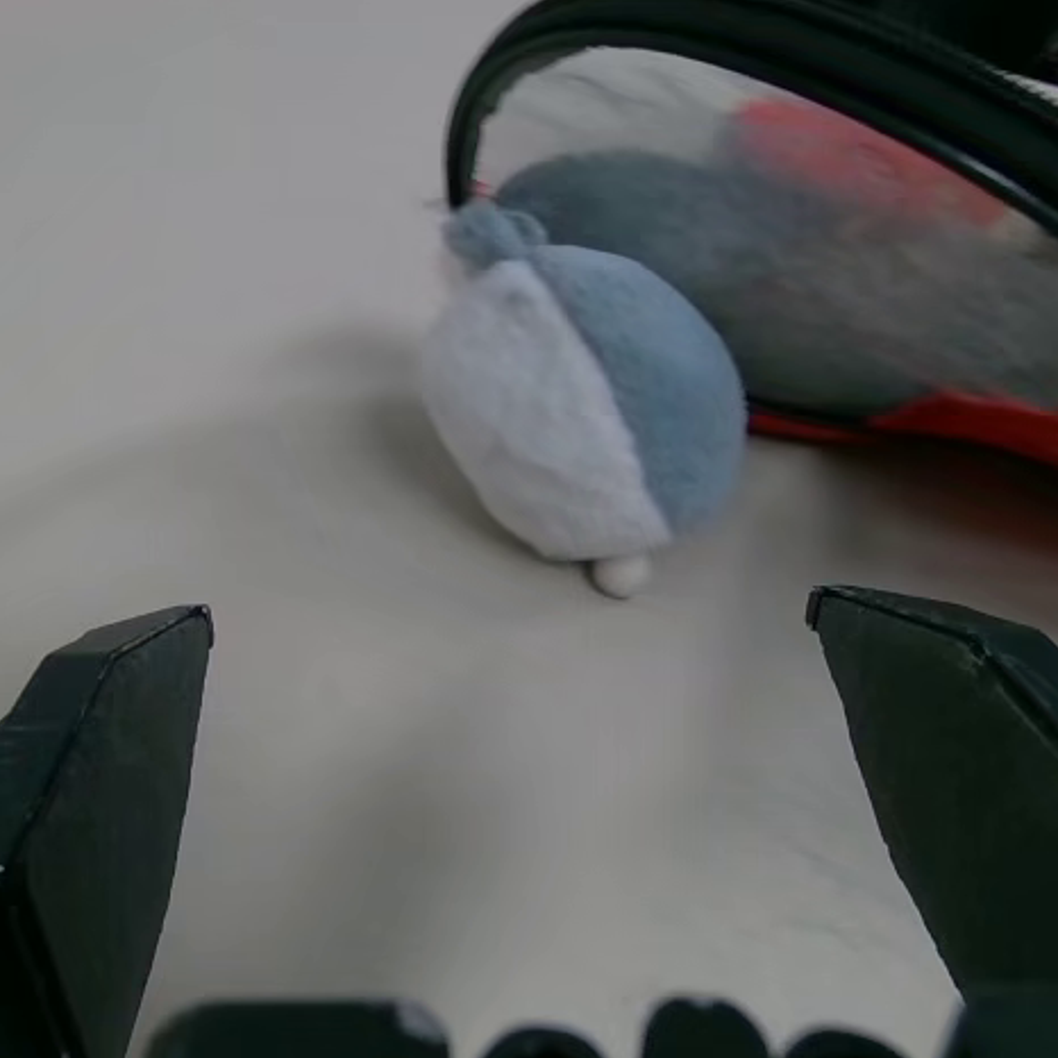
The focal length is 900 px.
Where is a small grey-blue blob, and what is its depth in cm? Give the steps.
Position in the image: (661, 355)
Edge pixels: (601, 252), (725, 494)
Size in the image = sqrt((725 - 601)^2 + (494 - 252)^2) = 272 px
True size: about 5.1 cm
Distance from the camera = focal length * true size / size in the image = 900 * 5.1 / 272 = 16.9 cm
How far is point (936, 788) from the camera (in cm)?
8.0
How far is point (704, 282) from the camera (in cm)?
18.4
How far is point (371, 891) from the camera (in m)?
0.137
